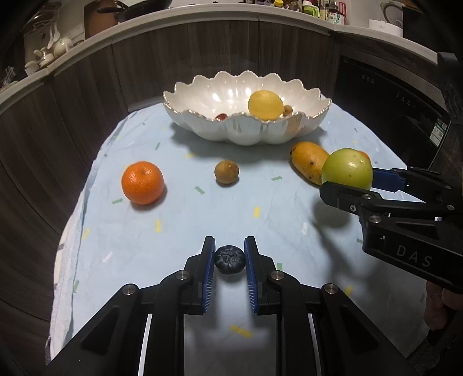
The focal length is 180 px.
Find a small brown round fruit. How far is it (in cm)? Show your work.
Position in the image: (227, 170)
Edge pixels: (214, 172), (238, 172)
Apparent span = 238 − 214 = 24 px
Actual span ≈ 2.6 cm
Distance = focal length × actual span ÷ apparent span = 180 × 2.6 ÷ 24 = 19.5 cm
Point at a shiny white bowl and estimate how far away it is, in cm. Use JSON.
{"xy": [203, 97], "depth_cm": 32.9}
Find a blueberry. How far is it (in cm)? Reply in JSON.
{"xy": [229, 257], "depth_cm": 11.2}
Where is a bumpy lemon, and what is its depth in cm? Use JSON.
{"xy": [264, 103], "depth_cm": 25.5}
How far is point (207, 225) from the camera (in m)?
0.162
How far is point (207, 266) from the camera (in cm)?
8.8
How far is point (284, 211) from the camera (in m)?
0.170
